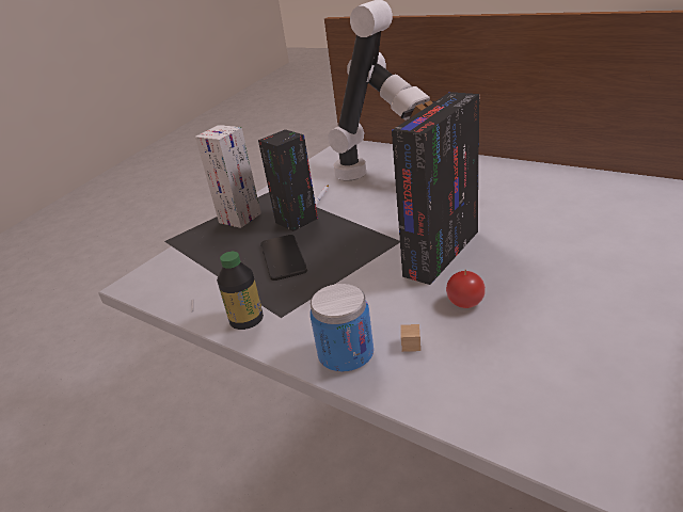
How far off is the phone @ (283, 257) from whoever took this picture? ~107.6 centimetres.
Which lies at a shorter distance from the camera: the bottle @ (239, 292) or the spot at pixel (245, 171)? The bottle @ (239, 292).
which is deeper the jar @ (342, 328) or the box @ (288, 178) The box.
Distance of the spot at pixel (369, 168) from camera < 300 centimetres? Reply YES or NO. YES.
